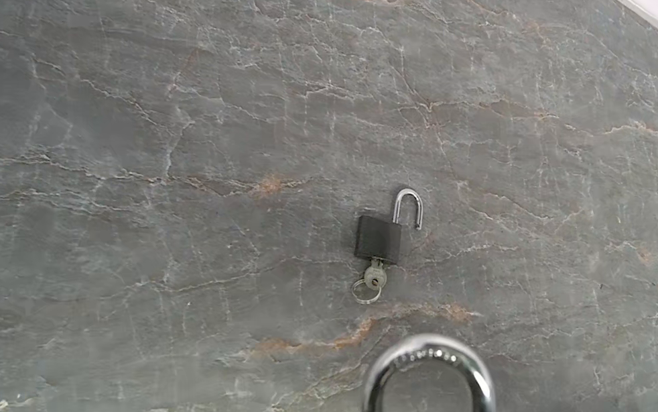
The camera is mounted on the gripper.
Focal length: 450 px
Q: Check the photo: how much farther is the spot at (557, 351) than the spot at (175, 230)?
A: 5.1 cm.
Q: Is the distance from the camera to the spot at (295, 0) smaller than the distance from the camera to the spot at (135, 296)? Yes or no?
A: No.
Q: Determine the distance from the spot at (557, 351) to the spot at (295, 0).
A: 34.6 cm.
